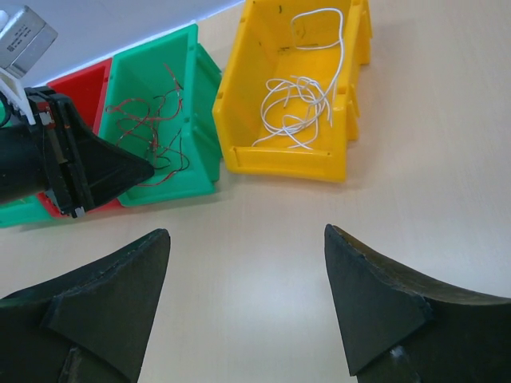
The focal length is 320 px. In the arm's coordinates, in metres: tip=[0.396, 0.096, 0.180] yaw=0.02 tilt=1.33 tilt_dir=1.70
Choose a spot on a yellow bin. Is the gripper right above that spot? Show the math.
Yellow bin: at (265, 53)
Spot straight below the gripper: (322, 282)
Offset right in the picture ≈ -0.028 m
Offset up in the picture ≈ 0.243 m
Picture right, in the arm's axes = (cos(yaw), sin(yaw)) = (cos(0.02), sin(0.02)) = (1.000, 0.020)
Picture up, in the arm's axes = (-sin(yaw), cos(yaw)) = (-0.020, 1.000)
Move = offset right × picture right + offset up × picture up = -0.028 × (1.000, 0.020) + 0.243 × (-0.020, 1.000) = (-0.033, 0.242) m
New position = tip + move = (0.396, 0.096) + (-0.033, 0.242) = (0.363, 0.338) m
Length of the move = √((-0.033)² + 0.242²) = 0.244 m
Lined up (within 0.02 m)? 0.244 ≥ 0.02, so no
